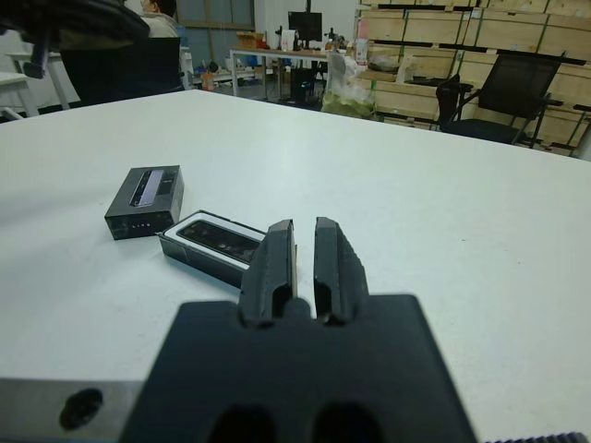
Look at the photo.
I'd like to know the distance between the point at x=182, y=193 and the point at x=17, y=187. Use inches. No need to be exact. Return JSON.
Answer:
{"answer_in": 8}
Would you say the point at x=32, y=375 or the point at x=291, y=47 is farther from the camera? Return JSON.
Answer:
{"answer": "point at x=291, y=47"}
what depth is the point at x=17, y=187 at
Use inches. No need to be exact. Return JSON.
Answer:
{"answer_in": 13}
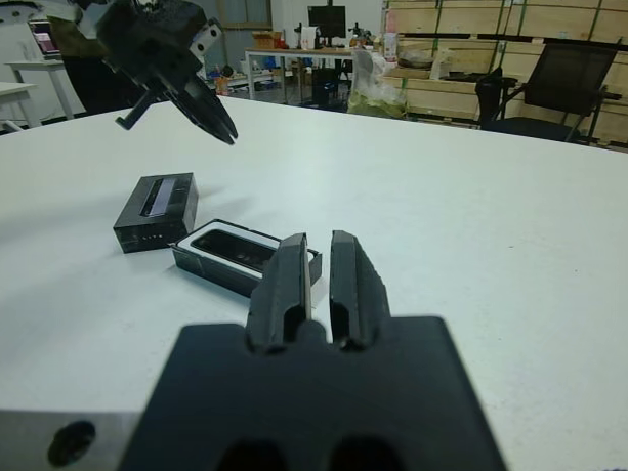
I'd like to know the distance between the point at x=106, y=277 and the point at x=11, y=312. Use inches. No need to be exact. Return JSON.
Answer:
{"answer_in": 2}
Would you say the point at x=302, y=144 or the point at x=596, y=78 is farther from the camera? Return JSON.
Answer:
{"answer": "point at x=596, y=78"}
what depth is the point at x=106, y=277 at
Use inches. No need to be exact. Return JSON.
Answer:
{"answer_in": 9}
